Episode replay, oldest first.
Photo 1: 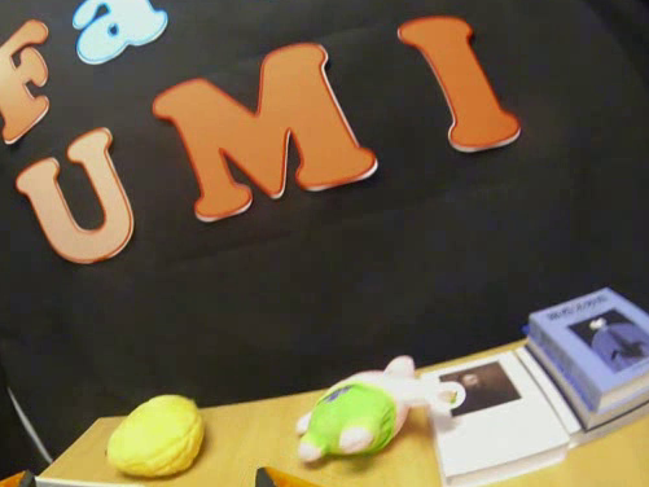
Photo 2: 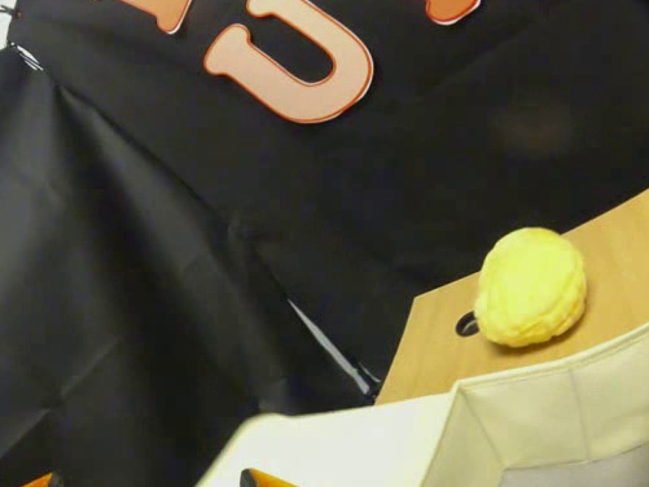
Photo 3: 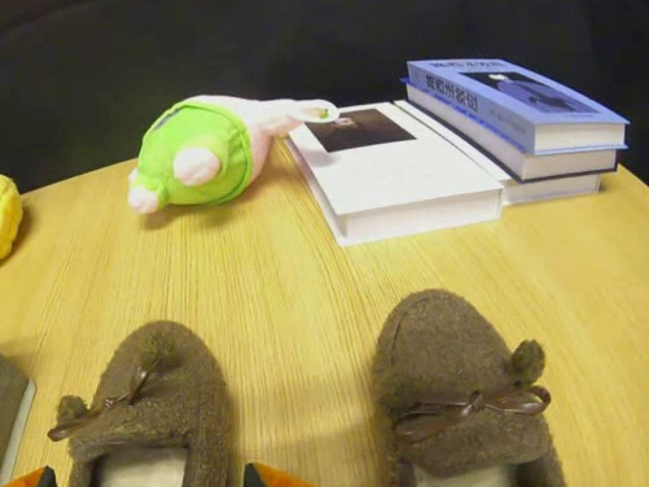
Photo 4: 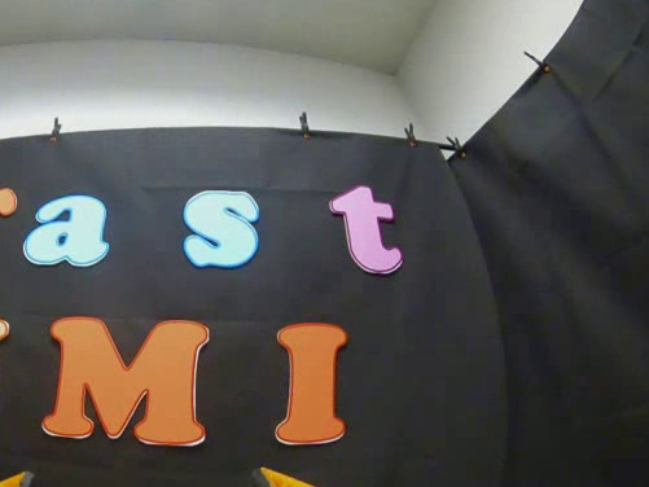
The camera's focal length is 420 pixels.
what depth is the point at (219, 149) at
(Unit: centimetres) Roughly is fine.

122

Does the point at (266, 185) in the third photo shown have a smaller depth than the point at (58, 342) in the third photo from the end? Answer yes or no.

Yes

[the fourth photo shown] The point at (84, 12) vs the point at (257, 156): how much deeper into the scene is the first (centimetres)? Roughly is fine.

49

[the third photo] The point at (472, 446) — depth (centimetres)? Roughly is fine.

16

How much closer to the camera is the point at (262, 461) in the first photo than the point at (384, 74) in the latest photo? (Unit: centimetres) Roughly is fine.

214

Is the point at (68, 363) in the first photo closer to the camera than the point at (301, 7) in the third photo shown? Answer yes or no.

No

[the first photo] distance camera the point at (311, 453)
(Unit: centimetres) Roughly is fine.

50

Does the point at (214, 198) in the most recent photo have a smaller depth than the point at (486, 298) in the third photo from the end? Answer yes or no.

No

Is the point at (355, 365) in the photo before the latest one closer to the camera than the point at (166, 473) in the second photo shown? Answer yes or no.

Yes

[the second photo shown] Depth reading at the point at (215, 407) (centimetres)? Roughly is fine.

80

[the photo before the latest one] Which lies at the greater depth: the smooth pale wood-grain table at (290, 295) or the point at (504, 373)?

smooth pale wood-grain table at (290, 295)

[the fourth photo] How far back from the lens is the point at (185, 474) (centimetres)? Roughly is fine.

70

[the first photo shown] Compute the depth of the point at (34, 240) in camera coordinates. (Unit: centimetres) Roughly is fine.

84

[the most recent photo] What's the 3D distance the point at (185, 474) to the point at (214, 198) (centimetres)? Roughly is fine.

78

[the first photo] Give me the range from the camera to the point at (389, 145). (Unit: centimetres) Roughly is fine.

78

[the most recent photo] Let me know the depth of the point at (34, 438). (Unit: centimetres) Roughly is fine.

63

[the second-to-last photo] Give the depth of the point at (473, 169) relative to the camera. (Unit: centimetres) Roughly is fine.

41

